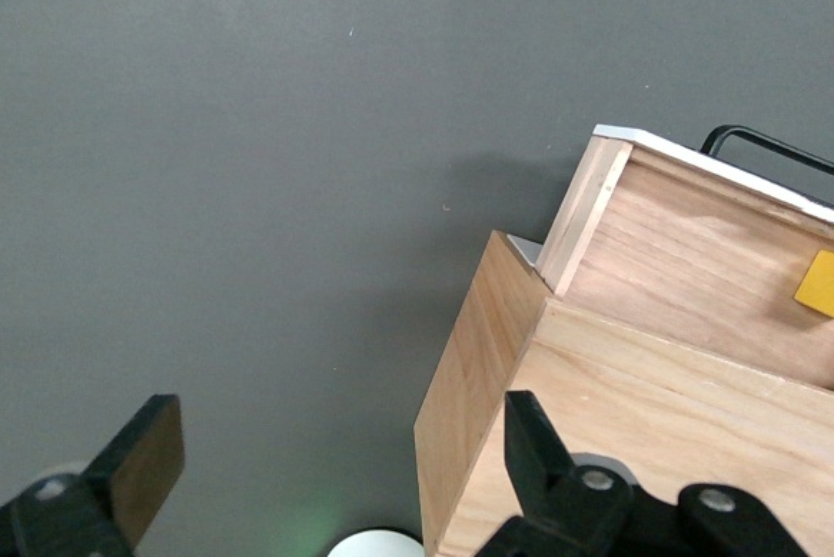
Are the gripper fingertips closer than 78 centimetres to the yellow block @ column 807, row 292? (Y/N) Y.
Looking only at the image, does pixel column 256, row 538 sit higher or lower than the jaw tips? Lower.
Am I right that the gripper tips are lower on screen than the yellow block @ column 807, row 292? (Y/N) Y.
